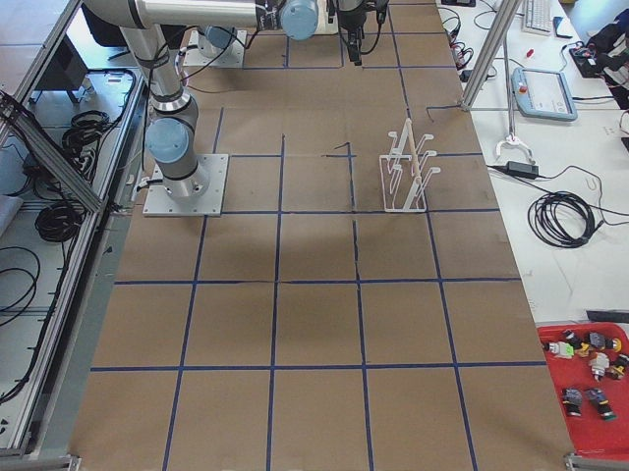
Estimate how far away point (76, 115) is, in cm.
231.1
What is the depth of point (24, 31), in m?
1.63
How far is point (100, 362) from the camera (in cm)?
95.5
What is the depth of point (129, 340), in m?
0.98
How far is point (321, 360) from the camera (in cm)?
95.5
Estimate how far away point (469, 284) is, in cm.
105.1
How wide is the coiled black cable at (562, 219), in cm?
21.1
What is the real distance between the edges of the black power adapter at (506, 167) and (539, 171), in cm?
11.6
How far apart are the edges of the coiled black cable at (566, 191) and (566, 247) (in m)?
0.22
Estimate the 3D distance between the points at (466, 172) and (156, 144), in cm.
99.9
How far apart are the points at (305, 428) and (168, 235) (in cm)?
69.2
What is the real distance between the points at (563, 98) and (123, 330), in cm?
182.2
